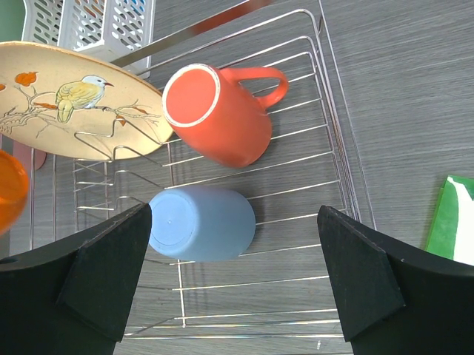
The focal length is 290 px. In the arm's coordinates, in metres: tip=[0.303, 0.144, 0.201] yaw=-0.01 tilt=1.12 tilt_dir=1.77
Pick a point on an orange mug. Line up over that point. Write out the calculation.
Orange mug: at (224, 122)
Going straight down, the gripper lands at: (302, 226)
Offset right in the image ≈ -0.040 m
Offset up in the image ≈ 0.081 m
Image right, in the arm's axes = (cos(yaw), sin(yaw)) = (cos(-0.01), sin(-0.01)) = (1.000, -0.010)
Image up, in the arm's axes = (-sin(yaw), cos(yaw)) = (0.010, 1.000)
Move = offset right × image right + offset up × image up = -0.040 × (1.000, -0.010) + 0.081 × (0.010, 1.000) = (-0.039, 0.081) m
Target = tip + move = (0.303, 0.144) + (-0.039, 0.081) = (0.264, 0.225) m
Distance to move = √((-0.039)² + 0.081²) = 0.090 m
Lined up to begin with (within 0.02 m)? 0.090 ≥ 0.02, so no
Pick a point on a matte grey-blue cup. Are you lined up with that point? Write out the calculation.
Matte grey-blue cup: at (203, 223)
Going straight down, the gripper lands at: (302, 226)
Offset right in the image ≈ -0.051 m
Offset up in the image ≈ -0.004 m
Image right, in the arm's axes = (cos(yaw), sin(yaw)) = (cos(-0.01), sin(-0.01)) = (1.000, -0.010)
Image up, in the arm's axes = (-sin(yaw), cos(yaw)) = (0.010, 1.000)
Move = offset right × image right + offset up × image up = -0.051 × (1.000, -0.010) + (-0.004) × (0.010, 1.000) = (-0.051, -0.003) m
Target = tip + move = (0.303, 0.144) + (-0.051, -0.003) = (0.252, 0.141) m
Distance to move = √((-0.051)² + (-0.003)²) = 0.051 m
Lined up (within 0.02 m)? 0.051 ≥ 0.02, so no
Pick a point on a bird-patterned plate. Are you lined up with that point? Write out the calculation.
Bird-patterned plate: at (69, 103)
Going straight down, the gripper lands at: (302, 226)
Offset right in the image ≈ -0.219 m
Offset up in the image ≈ 0.126 m
Image right, in the arm's axes = (cos(yaw), sin(yaw)) = (cos(-0.01), sin(-0.01)) = (1.000, -0.010)
Image up, in the arm's axes = (-sin(yaw), cos(yaw)) = (0.010, 1.000)
Move = offset right × image right + offset up × image up = -0.219 × (1.000, -0.010) + 0.126 × (0.010, 1.000) = (-0.218, 0.128) m
Target = tip + move = (0.303, 0.144) + (-0.218, 0.128) = (0.085, 0.272) m
Distance to move = √((-0.218)² + 0.128²) = 0.253 m
Lined up (within 0.02 m)? 0.253 ≥ 0.02, so no
